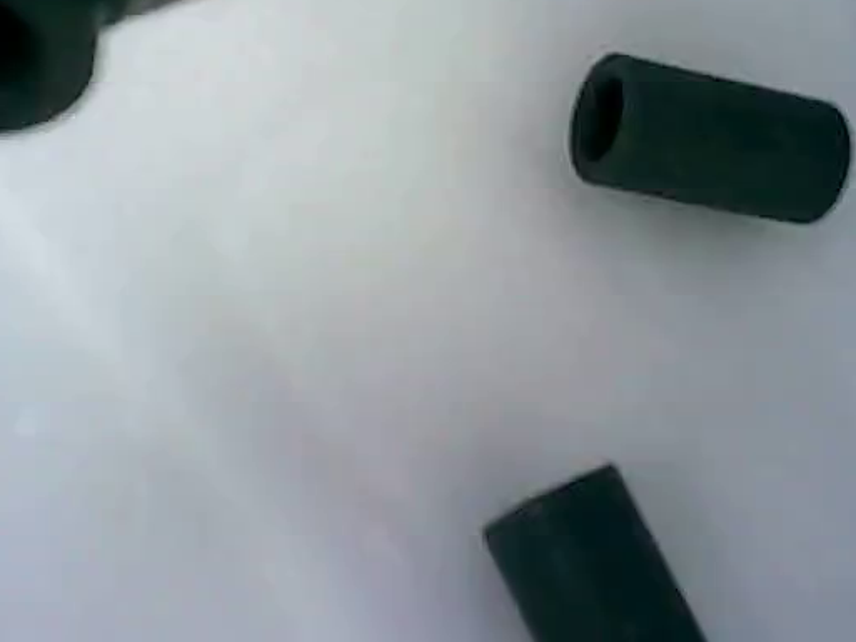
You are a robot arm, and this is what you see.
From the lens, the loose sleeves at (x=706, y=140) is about 10.6 centimeters away.
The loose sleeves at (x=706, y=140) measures 1.9 centimeters across.
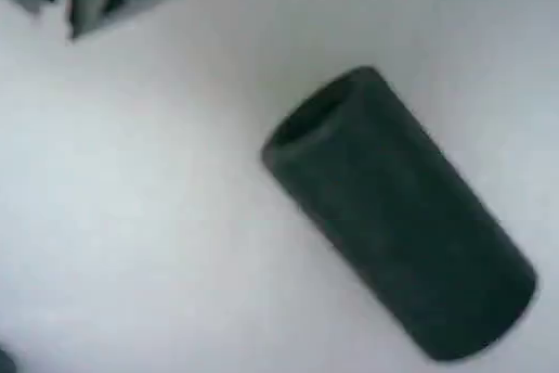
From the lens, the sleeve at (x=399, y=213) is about 6.3 centimeters away.
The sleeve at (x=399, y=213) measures 1.9 centimeters across.
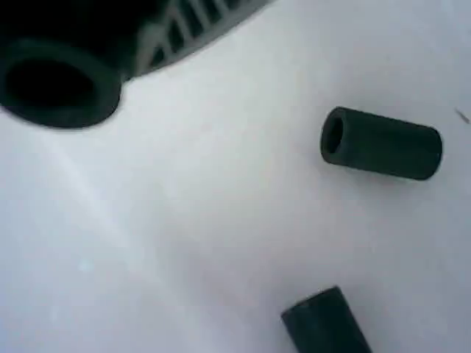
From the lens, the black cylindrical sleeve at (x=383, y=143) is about 10.9 centimeters away.
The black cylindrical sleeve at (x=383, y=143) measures 1.9 centimeters across.
